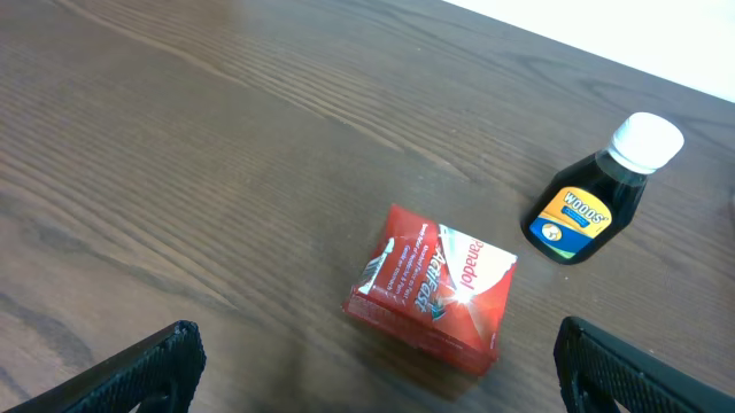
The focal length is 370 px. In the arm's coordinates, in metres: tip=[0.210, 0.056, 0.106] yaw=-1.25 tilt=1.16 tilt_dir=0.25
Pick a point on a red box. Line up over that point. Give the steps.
Red box: at (435, 288)
Where the gripper would land: below the image
Error right in the image ~ 0.052 m
Error up in the image ~ 0.063 m
Image right, in the arm's axes = (cos(yaw), sin(yaw)) = (cos(-1.25), sin(-1.25)) = (0.315, -0.949)
Image up, in the arm's axes = (-sin(yaw), cos(yaw)) = (0.949, 0.315)
Move = error right * image right + error up * image up = 0.052 * (0.315, -0.949) + 0.063 * (0.949, 0.315) = (0.076, -0.030) m
Goal = tip + move = (0.210, 0.056) + (0.076, -0.030) = (0.286, 0.026) m
Distance to move = sqrt(0.076**2 + (-0.030)**2) = 0.082 m
Already lined up (within 0.02 m)? 0.082 >= 0.02, so no
